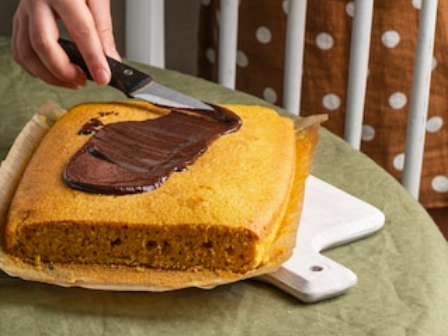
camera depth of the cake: 132 centimeters
